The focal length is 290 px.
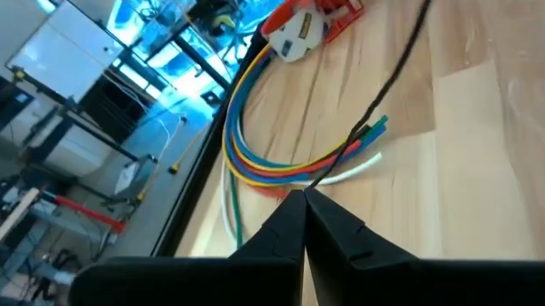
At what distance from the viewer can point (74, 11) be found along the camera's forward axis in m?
3.546

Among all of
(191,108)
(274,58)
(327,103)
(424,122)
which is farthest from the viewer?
(191,108)

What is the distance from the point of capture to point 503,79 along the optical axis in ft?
0.627

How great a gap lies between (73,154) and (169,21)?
2340mm

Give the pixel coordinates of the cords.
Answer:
(405, 55)

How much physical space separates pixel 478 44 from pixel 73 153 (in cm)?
432.4

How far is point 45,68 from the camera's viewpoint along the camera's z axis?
339.8 cm

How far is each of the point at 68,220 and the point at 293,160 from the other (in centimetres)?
323.6

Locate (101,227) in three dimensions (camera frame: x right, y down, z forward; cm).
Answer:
(-175.0, 76.7, 289.5)

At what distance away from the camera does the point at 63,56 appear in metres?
3.497

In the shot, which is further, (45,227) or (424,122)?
(45,227)

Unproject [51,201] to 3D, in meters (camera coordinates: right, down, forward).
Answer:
(-1.946, 0.426, 2.488)

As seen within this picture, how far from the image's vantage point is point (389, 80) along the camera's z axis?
26.6 cm

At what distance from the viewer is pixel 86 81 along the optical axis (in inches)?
144.49

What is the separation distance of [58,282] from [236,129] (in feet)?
10.836

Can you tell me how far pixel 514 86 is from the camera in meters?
0.183

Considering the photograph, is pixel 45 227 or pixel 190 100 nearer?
pixel 45 227

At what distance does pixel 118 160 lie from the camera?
3.728 m
